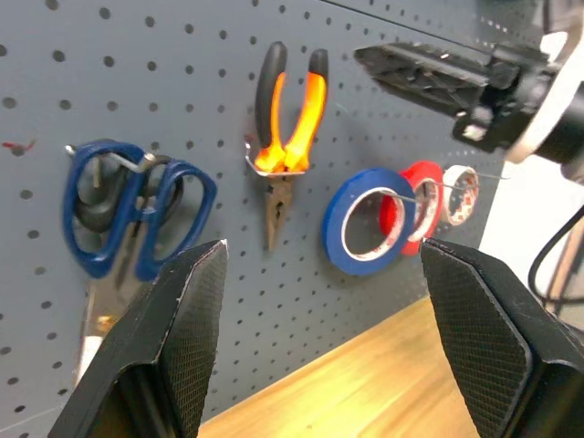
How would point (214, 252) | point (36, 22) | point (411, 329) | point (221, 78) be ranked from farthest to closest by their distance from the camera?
point (411, 329)
point (221, 78)
point (36, 22)
point (214, 252)

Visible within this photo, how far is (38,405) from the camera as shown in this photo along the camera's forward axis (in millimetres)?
253

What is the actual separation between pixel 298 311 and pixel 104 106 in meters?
0.284

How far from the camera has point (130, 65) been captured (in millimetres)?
214

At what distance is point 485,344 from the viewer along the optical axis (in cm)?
7.1

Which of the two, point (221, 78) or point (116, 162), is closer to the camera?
point (116, 162)

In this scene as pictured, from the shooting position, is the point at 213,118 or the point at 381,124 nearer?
the point at 213,118

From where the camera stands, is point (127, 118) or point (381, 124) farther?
point (381, 124)

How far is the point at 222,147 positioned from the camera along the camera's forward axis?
0.270 m

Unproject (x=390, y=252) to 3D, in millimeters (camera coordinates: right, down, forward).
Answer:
(115, 39, 413)

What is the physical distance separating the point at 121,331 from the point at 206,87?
21.6 cm

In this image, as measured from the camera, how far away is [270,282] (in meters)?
0.356

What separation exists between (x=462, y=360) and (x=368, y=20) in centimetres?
32.2

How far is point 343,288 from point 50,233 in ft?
1.038

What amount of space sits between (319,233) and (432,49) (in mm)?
197

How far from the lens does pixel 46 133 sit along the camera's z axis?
7.84 inches

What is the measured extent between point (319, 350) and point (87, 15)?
402 millimetres

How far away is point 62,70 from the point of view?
19.5 centimetres

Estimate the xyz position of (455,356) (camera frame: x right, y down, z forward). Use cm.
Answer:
(4.0, 3.3, 8.4)

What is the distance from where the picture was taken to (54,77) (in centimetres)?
19.4

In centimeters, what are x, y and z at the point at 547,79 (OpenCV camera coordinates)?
(14.5, -7.8, 19.9)

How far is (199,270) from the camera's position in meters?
0.082

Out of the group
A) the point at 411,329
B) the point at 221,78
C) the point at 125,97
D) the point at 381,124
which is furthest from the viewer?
the point at 411,329
